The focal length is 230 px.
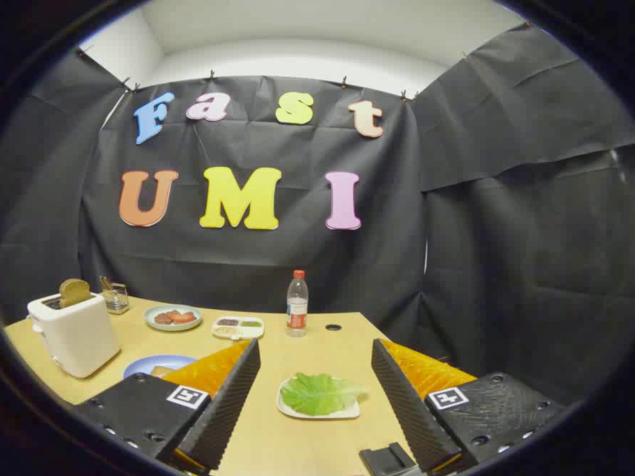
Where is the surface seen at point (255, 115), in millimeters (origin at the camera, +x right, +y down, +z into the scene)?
(-324, -722, 1002)

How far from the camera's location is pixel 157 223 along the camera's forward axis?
89.6 centimetres

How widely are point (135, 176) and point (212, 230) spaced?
1.881 feet

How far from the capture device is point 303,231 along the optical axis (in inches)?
41.09

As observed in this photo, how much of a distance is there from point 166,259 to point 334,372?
895mm

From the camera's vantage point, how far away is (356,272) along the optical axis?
1.093 meters

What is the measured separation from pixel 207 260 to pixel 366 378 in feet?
2.755

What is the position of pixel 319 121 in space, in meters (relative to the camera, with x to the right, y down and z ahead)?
(0.006, -0.698, 1.064)

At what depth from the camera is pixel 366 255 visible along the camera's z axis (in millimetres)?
1097

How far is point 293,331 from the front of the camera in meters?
0.651

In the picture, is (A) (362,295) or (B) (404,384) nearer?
(B) (404,384)

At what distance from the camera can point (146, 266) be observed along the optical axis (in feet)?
2.831

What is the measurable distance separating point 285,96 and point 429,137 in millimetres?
811

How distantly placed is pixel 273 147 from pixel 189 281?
823mm

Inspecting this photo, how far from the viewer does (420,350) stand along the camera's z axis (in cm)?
97.8

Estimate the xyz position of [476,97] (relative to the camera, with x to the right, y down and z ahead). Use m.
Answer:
(0.682, -0.711, 0.620)

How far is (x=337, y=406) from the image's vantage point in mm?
277

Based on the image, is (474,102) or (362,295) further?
(362,295)

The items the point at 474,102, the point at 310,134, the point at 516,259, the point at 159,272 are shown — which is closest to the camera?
the point at 516,259

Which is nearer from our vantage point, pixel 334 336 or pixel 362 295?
pixel 334 336

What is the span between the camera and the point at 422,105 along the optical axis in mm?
991

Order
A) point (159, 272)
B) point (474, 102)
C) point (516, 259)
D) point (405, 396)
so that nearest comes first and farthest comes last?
1. point (405, 396)
2. point (516, 259)
3. point (474, 102)
4. point (159, 272)

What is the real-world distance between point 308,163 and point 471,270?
915mm
